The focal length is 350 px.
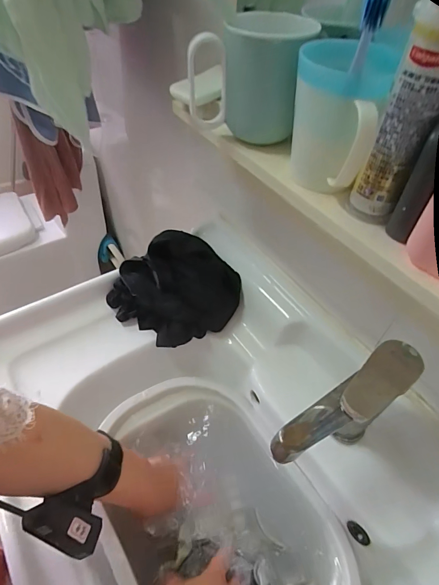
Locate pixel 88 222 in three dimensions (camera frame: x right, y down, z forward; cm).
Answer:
(-48.3, -26.0, 130.8)

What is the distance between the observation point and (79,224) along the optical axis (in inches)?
51.37

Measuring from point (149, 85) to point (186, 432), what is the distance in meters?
0.774

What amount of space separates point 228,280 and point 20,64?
1.416 feet

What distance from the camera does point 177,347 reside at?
574 millimetres

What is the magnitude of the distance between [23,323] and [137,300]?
175 millimetres

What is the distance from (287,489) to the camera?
47.2 cm

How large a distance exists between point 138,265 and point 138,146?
2.199ft

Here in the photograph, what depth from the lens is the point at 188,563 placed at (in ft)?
1.363

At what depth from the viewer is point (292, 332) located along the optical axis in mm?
540

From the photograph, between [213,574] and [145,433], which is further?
[145,433]

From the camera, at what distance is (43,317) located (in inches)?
21.85

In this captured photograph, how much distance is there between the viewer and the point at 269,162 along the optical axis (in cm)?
36.1

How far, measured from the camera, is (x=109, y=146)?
3.830 ft

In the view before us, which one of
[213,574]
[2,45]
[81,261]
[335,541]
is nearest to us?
[213,574]

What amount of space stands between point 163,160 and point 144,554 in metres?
1.035

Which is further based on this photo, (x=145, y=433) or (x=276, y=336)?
(x=276, y=336)

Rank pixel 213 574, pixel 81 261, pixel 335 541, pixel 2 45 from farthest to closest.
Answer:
pixel 81 261 > pixel 2 45 > pixel 335 541 > pixel 213 574

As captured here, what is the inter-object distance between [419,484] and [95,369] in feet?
1.489

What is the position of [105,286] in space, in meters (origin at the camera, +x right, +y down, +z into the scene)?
(-0.190, -0.009, 0.588)

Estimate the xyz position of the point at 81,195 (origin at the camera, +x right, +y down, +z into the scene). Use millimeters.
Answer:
(-476, -336, 1223)

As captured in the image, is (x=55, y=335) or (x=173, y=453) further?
(x=55, y=335)

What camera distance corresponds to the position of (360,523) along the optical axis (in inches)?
16.97
